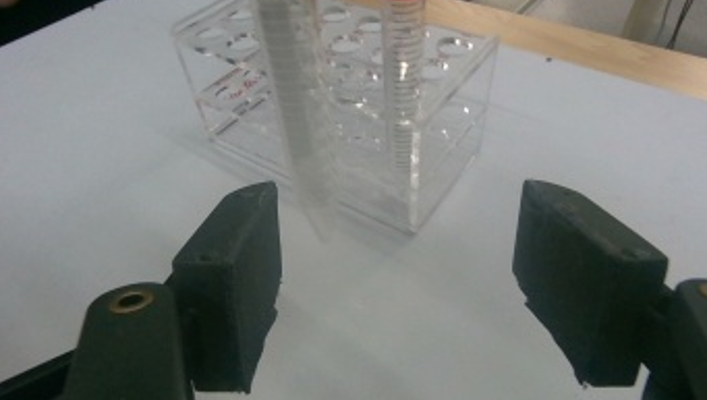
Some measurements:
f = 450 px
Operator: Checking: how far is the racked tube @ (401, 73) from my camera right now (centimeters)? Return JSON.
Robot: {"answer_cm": 17.9}
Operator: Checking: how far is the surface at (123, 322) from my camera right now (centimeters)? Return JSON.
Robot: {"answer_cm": 6.6}
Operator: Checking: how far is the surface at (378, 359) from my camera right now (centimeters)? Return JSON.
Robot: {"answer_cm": 18.9}
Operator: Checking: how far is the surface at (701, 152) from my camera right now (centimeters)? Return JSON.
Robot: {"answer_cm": 26.1}
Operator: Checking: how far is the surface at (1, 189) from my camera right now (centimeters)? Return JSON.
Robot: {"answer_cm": 27.5}
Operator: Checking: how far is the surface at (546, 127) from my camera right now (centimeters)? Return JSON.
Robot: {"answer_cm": 28.6}
